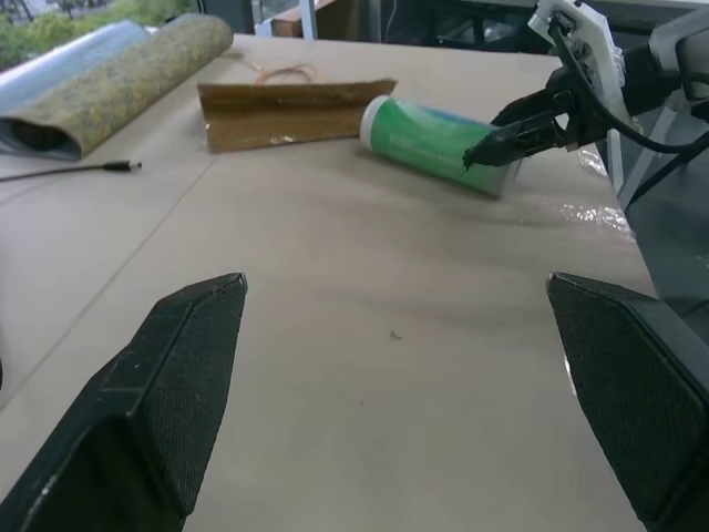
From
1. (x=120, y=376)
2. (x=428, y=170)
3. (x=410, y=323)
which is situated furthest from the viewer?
(x=428, y=170)

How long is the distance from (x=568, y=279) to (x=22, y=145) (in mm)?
573

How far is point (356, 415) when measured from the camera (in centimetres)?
25.2

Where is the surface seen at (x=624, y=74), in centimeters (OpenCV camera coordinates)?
(18.7, -13.4, 30.0)

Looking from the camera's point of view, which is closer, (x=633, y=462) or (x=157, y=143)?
(x=633, y=462)

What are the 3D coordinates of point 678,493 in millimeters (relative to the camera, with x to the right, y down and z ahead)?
(46, 32, 61)

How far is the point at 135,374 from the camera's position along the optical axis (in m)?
0.060

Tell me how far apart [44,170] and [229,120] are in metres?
0.202

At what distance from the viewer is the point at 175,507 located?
6.6 cm

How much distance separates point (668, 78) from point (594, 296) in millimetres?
296

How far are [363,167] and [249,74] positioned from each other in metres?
0.304

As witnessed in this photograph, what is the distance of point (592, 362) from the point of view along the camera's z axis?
0.274 feet

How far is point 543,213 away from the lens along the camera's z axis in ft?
1.296

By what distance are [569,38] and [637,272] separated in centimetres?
18.4

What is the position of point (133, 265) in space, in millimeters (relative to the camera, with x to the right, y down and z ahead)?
(-179, -2, 350)

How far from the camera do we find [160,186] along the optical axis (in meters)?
0.433

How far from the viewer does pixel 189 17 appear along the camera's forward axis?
26.32 inches

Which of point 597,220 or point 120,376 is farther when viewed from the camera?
point 597,220

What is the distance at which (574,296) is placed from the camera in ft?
0.296

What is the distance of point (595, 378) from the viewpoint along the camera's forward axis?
0.270 ft

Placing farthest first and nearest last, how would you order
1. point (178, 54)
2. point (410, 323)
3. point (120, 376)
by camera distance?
point (178, 54), point (410, 323), point (120, 376)

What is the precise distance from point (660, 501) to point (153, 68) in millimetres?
648

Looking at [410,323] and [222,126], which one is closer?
[410,323]
